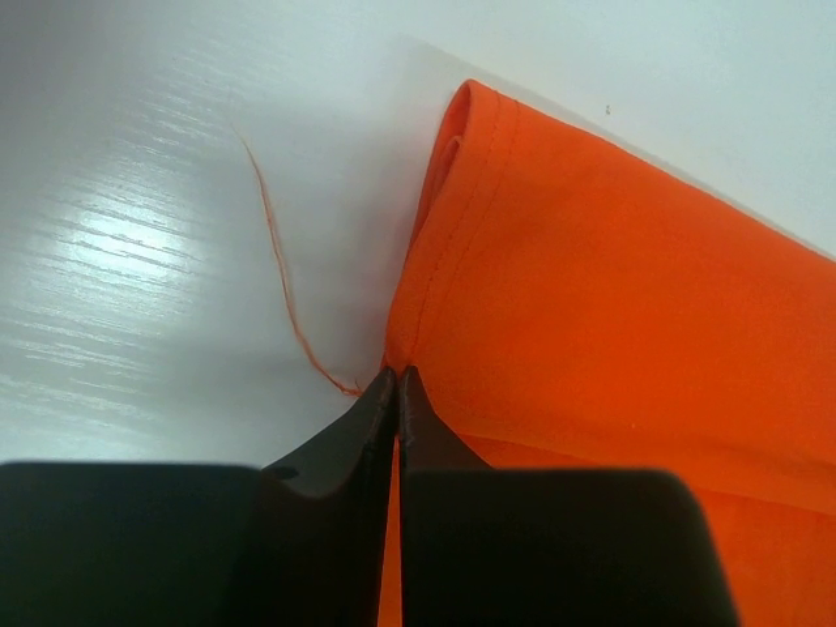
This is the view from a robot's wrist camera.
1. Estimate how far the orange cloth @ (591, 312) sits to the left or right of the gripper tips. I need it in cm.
Looks like 6.7 cm to the right.
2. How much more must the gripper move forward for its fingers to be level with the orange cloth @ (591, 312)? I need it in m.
0.034 m ahead.
